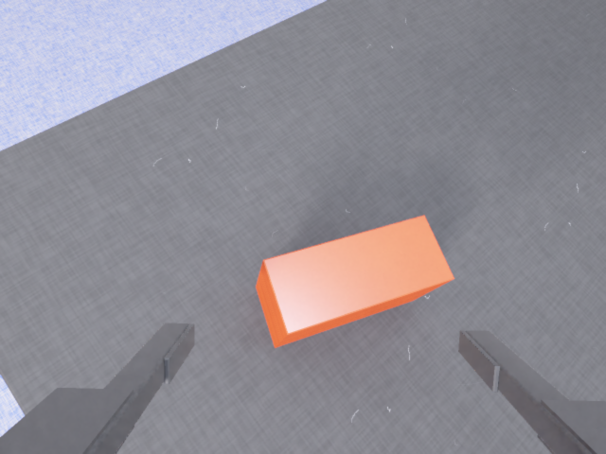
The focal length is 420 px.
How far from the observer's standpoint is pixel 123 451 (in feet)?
0.703

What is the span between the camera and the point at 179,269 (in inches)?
10.03

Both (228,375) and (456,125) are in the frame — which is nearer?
(228,375)

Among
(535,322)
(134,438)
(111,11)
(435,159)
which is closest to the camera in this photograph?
(134,438)

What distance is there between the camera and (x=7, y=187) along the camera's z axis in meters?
0.256

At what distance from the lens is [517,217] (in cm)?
31.3

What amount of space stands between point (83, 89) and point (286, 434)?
4.300ft

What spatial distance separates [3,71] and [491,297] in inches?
57.61

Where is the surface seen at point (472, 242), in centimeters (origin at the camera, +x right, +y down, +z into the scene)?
(12.1, 1.1, 29.8)

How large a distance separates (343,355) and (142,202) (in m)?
0.158

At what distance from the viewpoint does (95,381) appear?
22.4 centimetres

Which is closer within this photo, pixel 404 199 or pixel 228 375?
pixel 228 375

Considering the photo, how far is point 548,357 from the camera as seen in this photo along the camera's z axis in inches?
10.78

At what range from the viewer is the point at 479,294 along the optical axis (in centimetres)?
28.3

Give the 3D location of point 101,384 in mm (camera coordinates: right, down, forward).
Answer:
(-108, 85, 224)

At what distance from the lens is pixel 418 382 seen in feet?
0.831

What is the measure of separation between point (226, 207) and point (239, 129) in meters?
0.063
